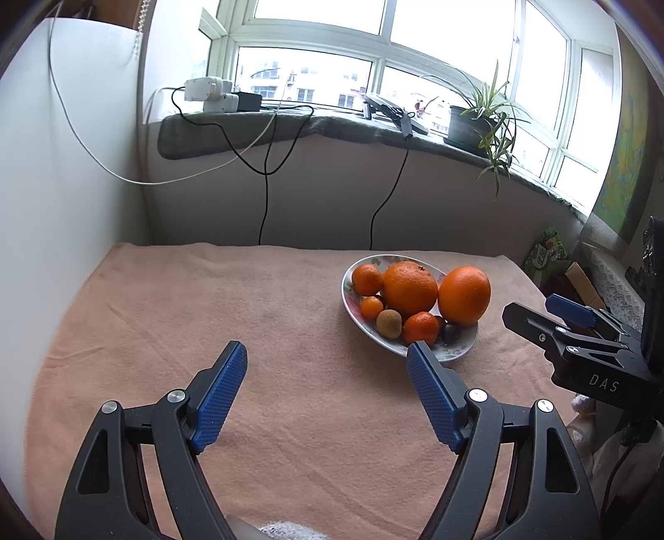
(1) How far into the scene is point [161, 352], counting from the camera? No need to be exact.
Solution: I'd estimate 22 cm.
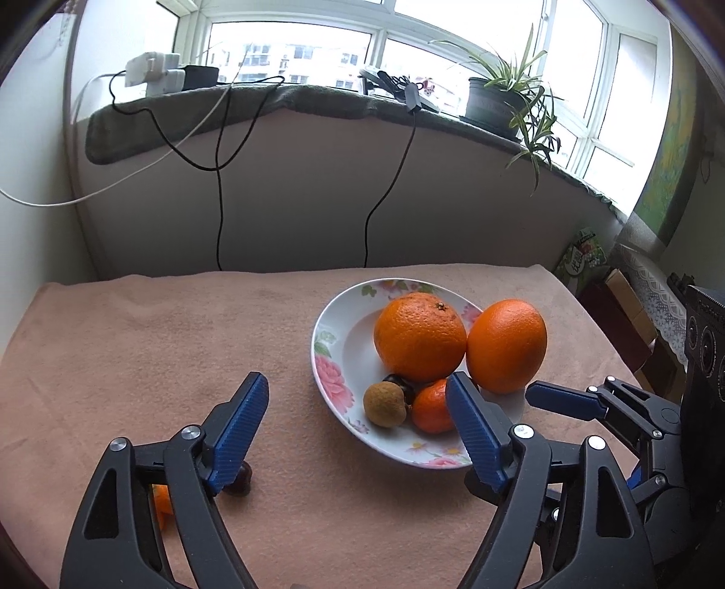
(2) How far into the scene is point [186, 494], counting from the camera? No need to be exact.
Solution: I'd estimate 5 cm.
